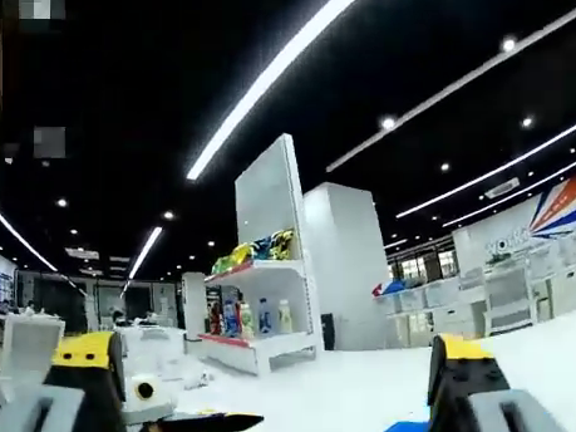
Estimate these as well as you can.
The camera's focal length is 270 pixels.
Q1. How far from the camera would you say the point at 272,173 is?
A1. around 1701 mm

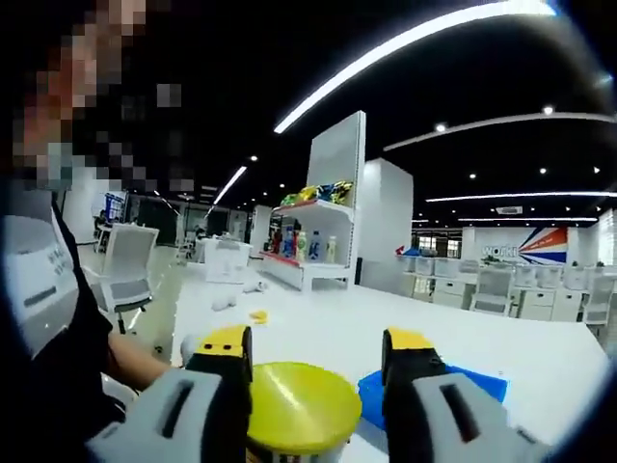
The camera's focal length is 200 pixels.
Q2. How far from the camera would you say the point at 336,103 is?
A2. around 2405 mm

